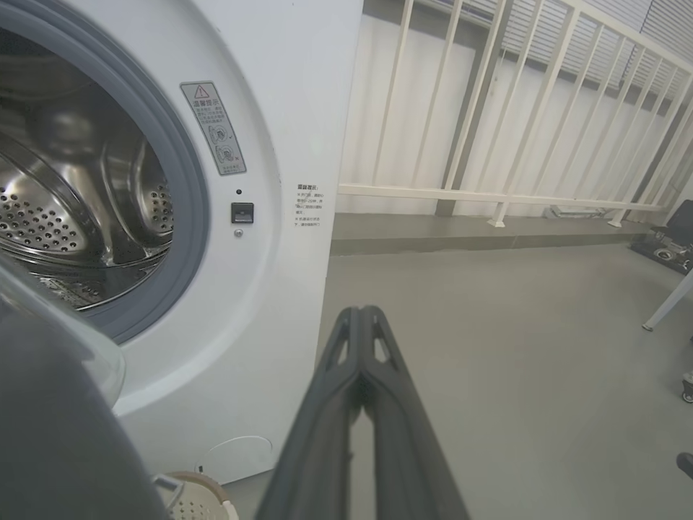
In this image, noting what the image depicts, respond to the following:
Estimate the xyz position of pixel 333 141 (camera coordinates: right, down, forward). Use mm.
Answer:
(-11, -117, 360)

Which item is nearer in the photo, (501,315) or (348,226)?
(501,315)

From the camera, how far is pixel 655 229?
2.161 m

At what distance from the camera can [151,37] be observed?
0.942 ft

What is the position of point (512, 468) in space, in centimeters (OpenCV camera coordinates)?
(32.8, 41.1, 65.7)

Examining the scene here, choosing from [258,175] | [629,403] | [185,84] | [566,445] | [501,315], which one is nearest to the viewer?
[185,84]

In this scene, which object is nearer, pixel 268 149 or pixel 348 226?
pixel 268 149

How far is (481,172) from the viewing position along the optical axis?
1.608 metres

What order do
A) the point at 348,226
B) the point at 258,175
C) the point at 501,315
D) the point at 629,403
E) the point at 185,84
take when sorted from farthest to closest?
the point at 348,226, the point at 501,315, the point at 629,403, the point at 258,175, the point at 185,84

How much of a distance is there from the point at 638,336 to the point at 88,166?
1602mm

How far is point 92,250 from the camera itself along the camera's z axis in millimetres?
644

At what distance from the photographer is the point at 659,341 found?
3.758 ft

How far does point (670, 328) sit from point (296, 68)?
5.375 ft

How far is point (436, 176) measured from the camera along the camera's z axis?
5.369 feet

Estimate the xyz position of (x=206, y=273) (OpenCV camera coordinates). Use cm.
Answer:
(-14.9, 1.5, 39.6)

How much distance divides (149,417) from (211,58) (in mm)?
393

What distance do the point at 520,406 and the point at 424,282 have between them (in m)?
0.561

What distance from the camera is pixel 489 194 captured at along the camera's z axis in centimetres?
168.7

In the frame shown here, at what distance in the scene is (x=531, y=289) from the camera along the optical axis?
4.423ft

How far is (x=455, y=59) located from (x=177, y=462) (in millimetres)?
1551

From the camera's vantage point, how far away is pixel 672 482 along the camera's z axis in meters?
0.658

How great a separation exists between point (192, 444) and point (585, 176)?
90.23 inches

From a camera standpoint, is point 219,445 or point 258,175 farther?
point 219,445
